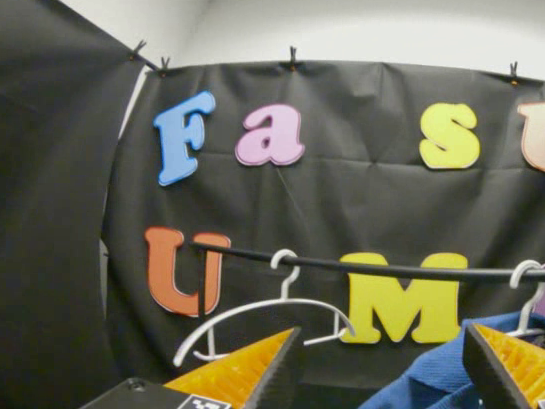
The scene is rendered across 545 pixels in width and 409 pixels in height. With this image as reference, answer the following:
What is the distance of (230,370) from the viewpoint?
0.11 meters

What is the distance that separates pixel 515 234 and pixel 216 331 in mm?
907

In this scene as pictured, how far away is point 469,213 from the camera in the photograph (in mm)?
730

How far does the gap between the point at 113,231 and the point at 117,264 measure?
0.12 meters

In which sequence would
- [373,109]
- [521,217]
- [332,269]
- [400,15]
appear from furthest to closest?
[400,15]
[373,109]
[521,217]
[332,269]

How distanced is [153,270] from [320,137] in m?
0.68

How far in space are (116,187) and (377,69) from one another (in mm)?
955

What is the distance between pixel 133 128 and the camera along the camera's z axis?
102.7 centimetres

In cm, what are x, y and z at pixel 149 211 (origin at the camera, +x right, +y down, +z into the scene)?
(-40.2, 2.8, 97.8)

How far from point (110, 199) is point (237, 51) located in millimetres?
1135

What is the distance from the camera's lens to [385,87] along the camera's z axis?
85.2 cm

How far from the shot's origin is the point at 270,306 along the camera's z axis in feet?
2.71

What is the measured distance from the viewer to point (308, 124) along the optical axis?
2.945 ft

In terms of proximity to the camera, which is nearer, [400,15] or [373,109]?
[373,109]

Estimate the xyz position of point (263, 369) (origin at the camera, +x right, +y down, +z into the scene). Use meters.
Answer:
(-0.009, 0.074, 0.114)

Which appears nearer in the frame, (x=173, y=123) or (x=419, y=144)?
(x=419, y=144)

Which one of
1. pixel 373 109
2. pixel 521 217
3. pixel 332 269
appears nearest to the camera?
pixel 332 269

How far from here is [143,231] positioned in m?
0.96

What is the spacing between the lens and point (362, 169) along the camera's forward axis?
0.83 metres

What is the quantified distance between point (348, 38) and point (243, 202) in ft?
3.66

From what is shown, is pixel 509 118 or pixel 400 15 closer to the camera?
pixel 509 118

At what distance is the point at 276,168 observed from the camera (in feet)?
2.94

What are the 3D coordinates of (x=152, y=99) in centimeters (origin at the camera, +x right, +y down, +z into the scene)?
(-46.2, -40.2, 104.8)
